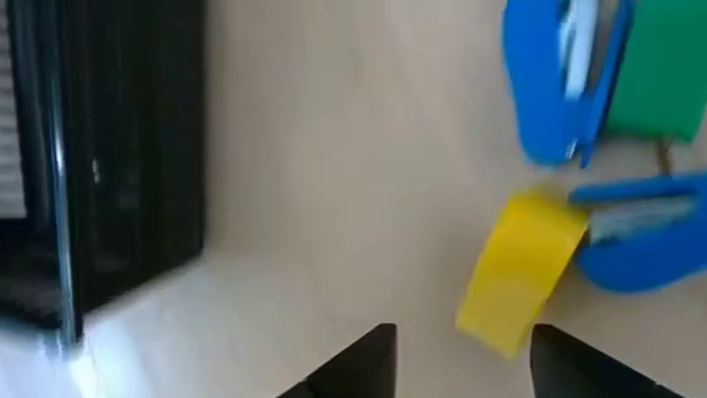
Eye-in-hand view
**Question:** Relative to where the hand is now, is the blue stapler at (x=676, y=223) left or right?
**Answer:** Going by the photo, right.

